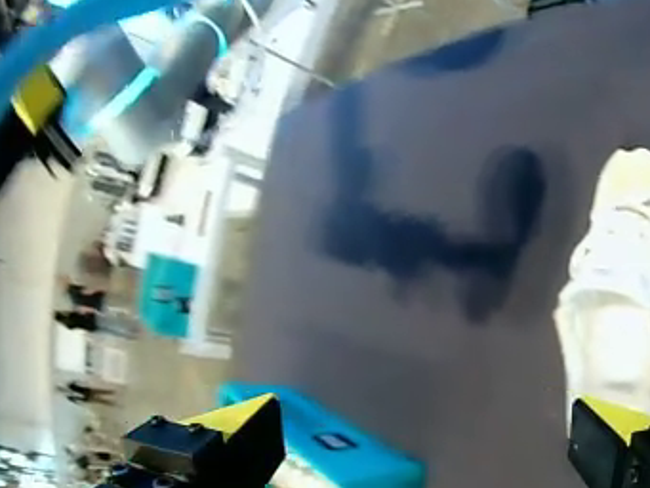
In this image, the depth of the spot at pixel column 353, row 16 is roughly 264.9 cm.
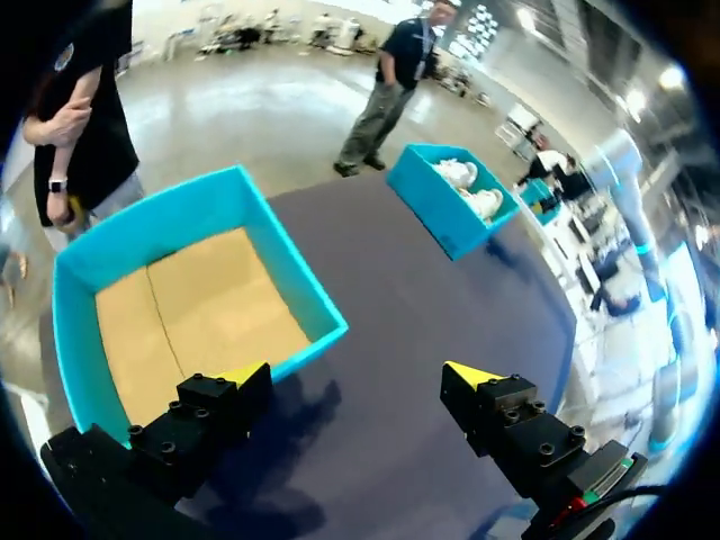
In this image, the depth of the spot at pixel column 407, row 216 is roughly 60.4 cm.
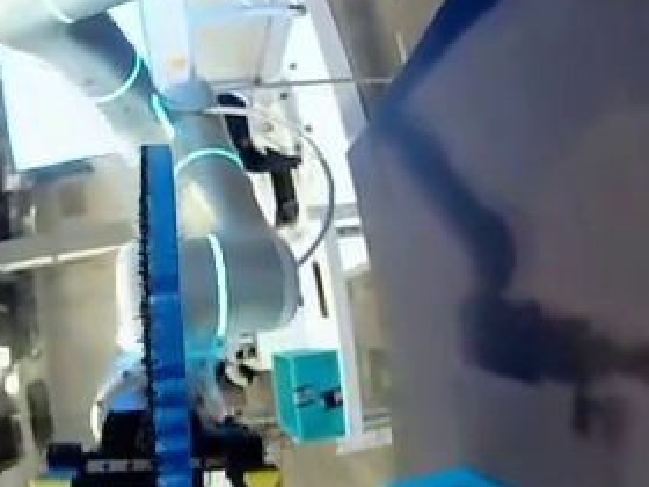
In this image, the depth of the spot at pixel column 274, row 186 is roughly 403.0 cm.
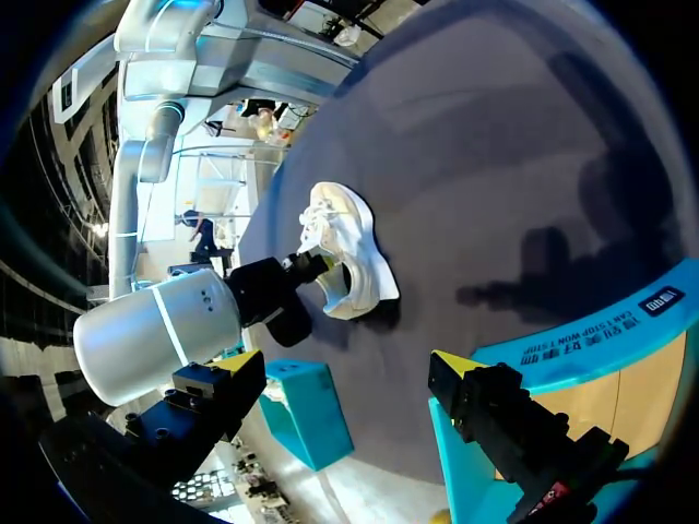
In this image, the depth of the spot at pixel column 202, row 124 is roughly 225.6 cm.
